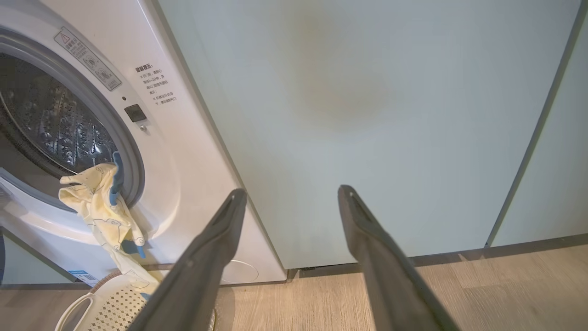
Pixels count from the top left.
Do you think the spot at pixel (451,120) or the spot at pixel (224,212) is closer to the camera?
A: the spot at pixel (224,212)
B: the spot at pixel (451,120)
A
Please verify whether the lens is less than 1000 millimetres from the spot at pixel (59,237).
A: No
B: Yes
B
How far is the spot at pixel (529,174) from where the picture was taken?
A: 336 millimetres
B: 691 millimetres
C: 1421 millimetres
A
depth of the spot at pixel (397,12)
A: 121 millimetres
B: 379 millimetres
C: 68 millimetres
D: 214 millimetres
D
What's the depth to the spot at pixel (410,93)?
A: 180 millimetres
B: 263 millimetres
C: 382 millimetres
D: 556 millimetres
B
